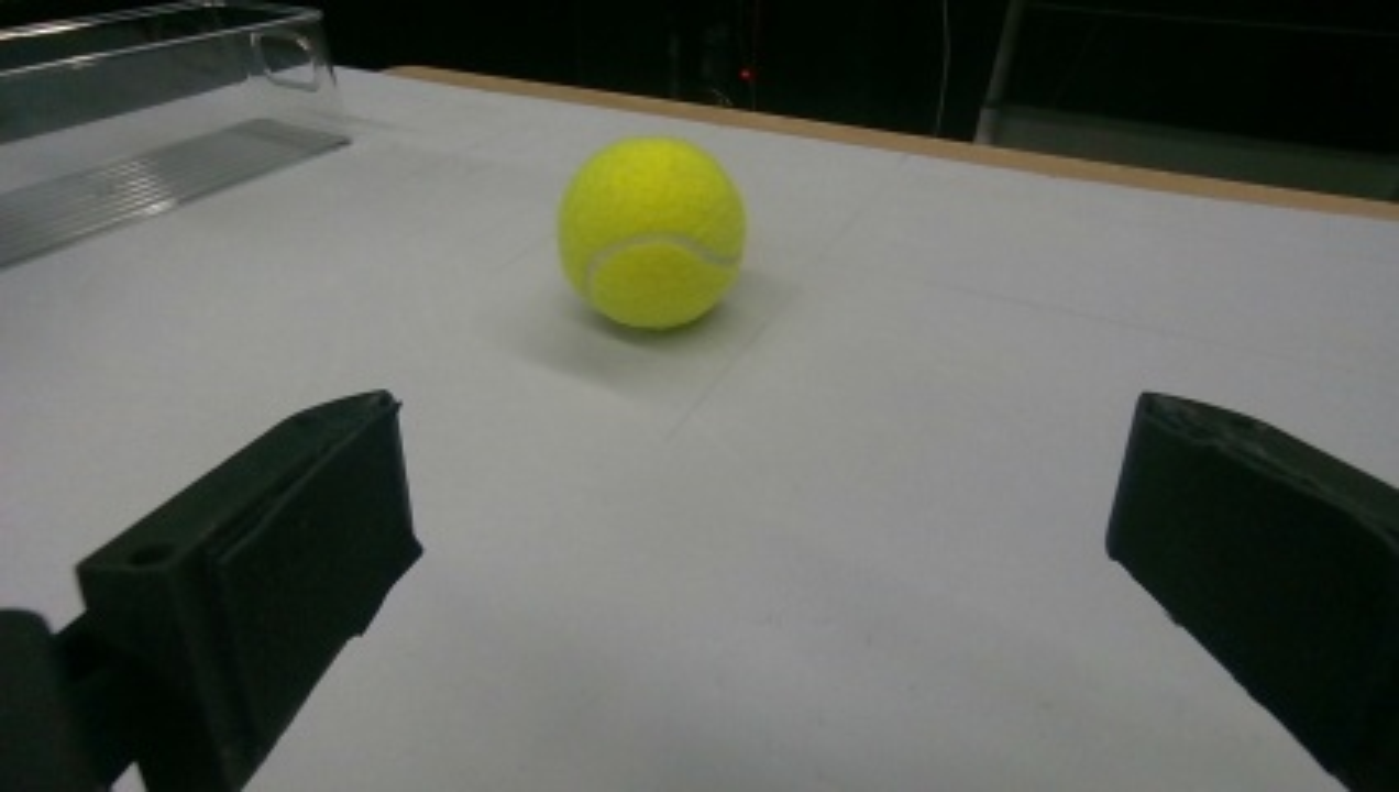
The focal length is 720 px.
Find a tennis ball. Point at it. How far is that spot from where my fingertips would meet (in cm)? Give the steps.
Where the fingertips would meet: pixel (754, 451), depth ≈ 11.2 cm
Tennis ball: pixel (654, 226), depth ≈ 22.4 cm
Ahead = object depth − fingertip depth = 22.4 − 11.2 = 11.2 cm
Right of the fingertips ≈ -2.2 cm
Down from the fingertips ≈ -6.2 cm
Total distance = √(ahead² + right² + down²) = √(11.2² + (-2.2)² + (-6.2)²) = 13.0 cm
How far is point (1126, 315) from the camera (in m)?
0.274
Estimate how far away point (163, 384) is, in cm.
24.1
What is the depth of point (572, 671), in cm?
15.6
